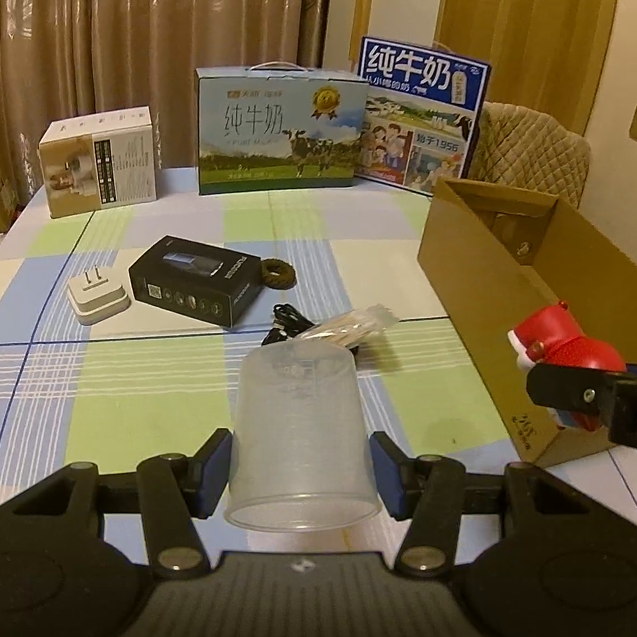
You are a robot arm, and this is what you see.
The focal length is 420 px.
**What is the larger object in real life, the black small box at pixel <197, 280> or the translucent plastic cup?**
black small box

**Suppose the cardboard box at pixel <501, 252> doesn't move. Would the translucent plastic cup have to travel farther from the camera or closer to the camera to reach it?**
farther

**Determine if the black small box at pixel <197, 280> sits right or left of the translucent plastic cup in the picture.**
left

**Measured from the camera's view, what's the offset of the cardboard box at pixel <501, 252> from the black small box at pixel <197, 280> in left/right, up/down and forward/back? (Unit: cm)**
right 29, up 2, back 6

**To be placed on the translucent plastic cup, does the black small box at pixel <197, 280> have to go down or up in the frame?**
down

